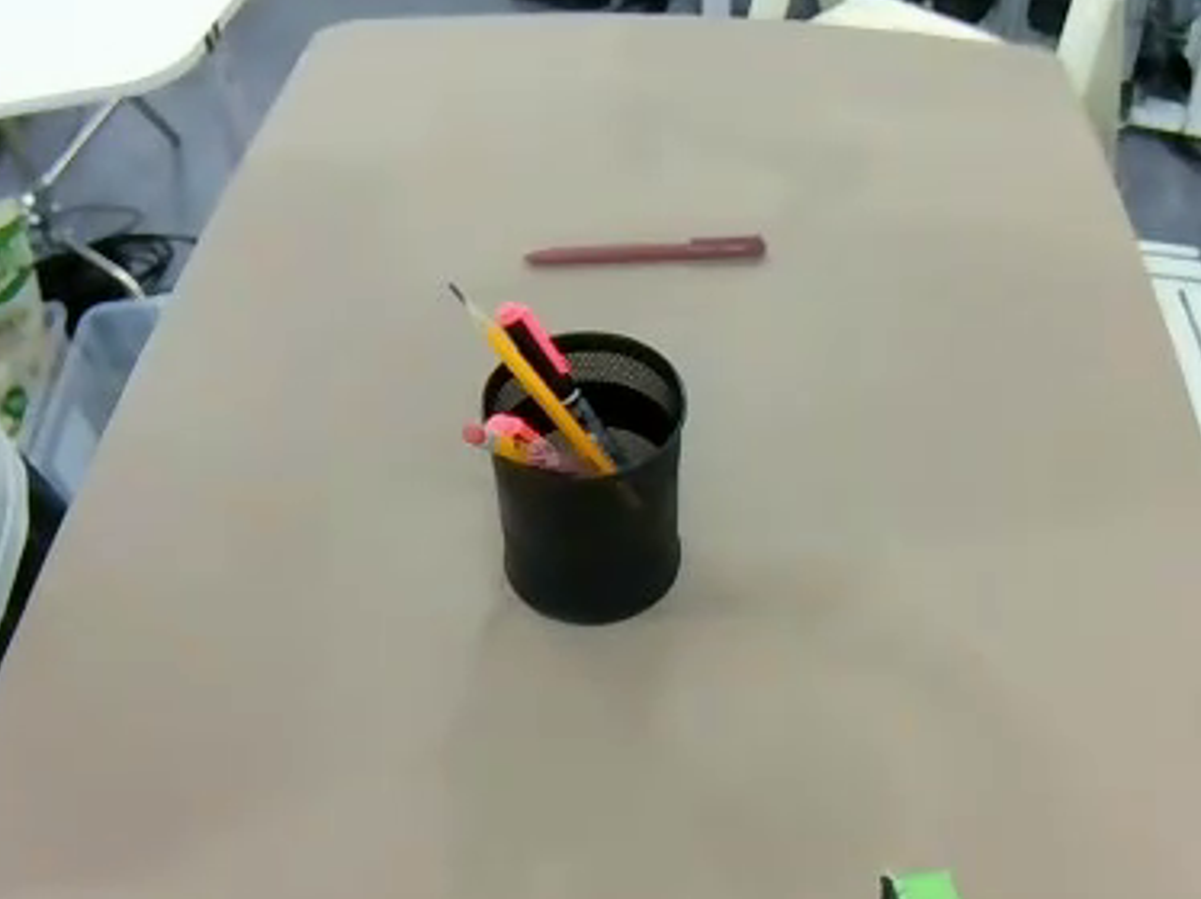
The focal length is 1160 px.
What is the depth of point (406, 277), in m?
0.669
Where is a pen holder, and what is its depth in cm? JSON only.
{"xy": [592, 544], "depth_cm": 47.4}
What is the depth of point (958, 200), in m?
0.684
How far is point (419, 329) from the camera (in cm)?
64.2
